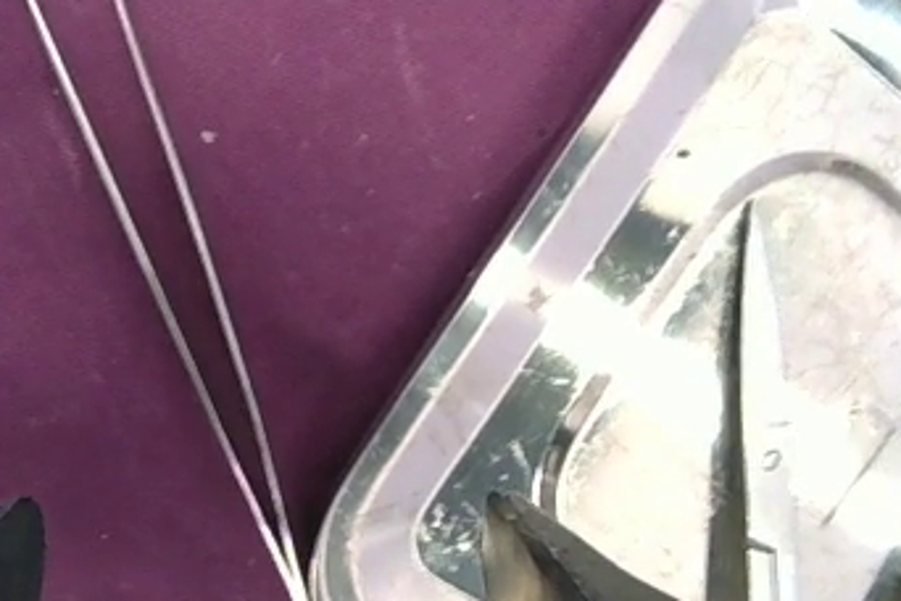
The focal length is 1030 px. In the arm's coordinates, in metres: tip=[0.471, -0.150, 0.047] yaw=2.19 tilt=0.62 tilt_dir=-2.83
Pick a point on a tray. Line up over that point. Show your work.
Tray: at (849, 67)
Going straight down, the gripper lands at: (236, 453)
Gap right in the image ≈ 0.110 m
Gap up in the image ≈ 0.064 m
Image right, in the arm's axes = (cos(yaw), sin(yaw)) = (cos(2.19), sin(2.19)) = (-0.580, 0.814)
Image up, in the arm's axes = (-sin(yaw), cos(yaw)) = (-0.814, -0.580)
Move = gap right × image right + gap up × image up = 0.110 × (-0.580, 0.814) + 0.064 × (-0.814, -0.580) = (-0.116, 0.052) m
Target = tip + move = (0.471, -0.150) + (-0.116, 0.052) = (0.355, -0.098) m
Distance to move = √((-0.116)² + 0.052²) = 0.127 m
Lined up to begin with (within 0.02 m)? 0.127 ≥ 0.02, so no
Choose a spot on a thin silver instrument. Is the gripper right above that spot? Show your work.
Thin silver instrument: at (270, 520)
Going straight down, the gripper lands at: (236, 453)
Gap right in the image ≈ 0.006 m
Gap up in the image ≈ -0.013 m
Image right, in the arm's axes = (cos(yaw), sin(yaw)) = (cos(2.19), sin(2.19)) = (-0.580, 0.814)
Image up, in the arm's axes = (-sin(yaw), cos(yaw)) = (-0.814, -0.580)
Move = gap right × image right + gap up × image up = 0.006 × (-0.580, 0.814) + (-0.013) × (-0.814, -0.580) = (0.007, 0.012) m
Target = tip + move = (0.471, -0.150) + (0.007, 0.012) = (0.478, -0.138) m
Distance to move = √(0.007² + 0.012²) = 0.014 m
Lined up (within 0.02 m)? 0.014 < 0.02, so yes
